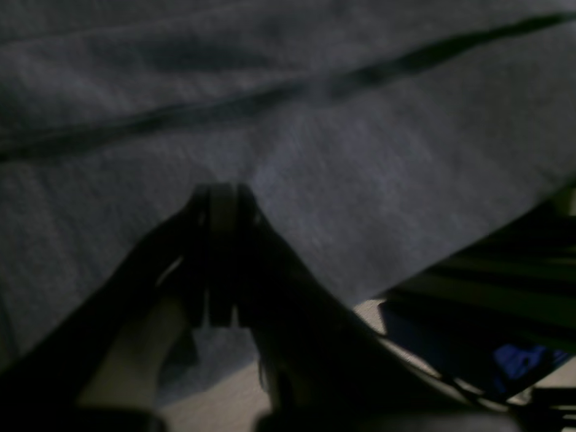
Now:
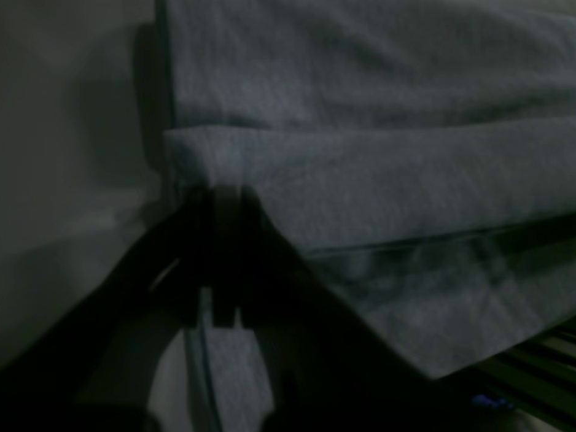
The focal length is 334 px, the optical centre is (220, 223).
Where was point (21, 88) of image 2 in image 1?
out of view
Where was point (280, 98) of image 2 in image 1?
out of view
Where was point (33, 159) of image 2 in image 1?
out of view
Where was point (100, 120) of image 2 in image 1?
out of view
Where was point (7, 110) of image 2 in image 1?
out of view
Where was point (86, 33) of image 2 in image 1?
out of view
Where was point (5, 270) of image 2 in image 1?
out of view
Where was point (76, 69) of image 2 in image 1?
out of view
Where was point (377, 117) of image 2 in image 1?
out of view
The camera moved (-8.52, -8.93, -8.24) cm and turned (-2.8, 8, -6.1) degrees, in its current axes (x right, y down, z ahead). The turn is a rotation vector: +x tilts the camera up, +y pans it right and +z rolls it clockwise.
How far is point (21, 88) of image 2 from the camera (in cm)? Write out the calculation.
In image 1: out of view, so can't triangulate
Depth by eye ~ 12.3 cm
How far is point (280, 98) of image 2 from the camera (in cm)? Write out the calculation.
In image 1: out of view, so can't triangulate
Depth by eye ~ 15.1 cm
